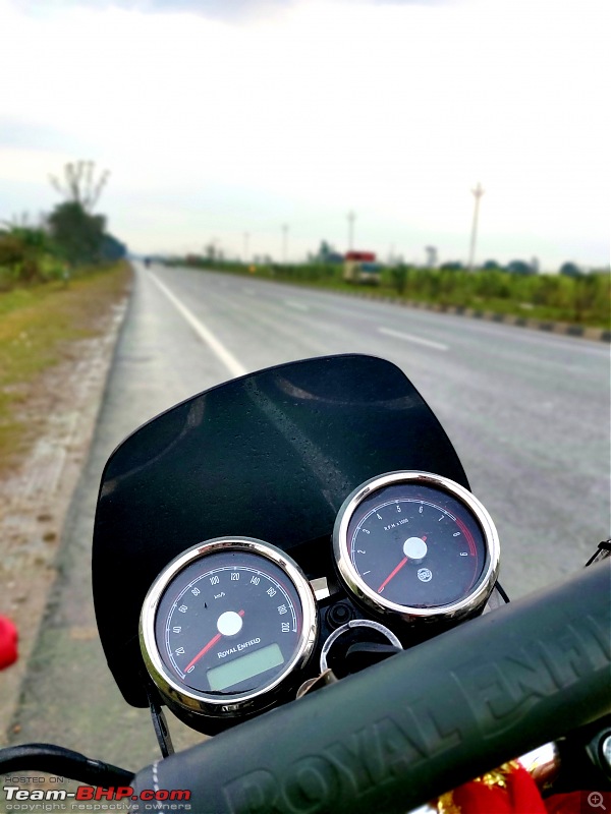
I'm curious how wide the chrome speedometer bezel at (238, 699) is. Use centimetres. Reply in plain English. Edge to edge, the chrome speedometer bezel at (238, 699) spans 9.2 centimetres.
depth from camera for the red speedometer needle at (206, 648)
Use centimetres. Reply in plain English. The distance from the camera to the red speedometer needle at (206, 648) is 59.0 centimetres.
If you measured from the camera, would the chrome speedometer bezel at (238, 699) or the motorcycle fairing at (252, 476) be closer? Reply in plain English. Of the two, the chrome speedometer bezel at (238, 699) and the motorcycle fairing at (252, 476), the one nearest the camera is the chrome speedometer bezel.
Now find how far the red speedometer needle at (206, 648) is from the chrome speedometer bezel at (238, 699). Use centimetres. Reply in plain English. The distance of the chrome speedometer bezel at (238, 699) from the red speedometer needle at (206, 648) is about 4.3 centimetres.
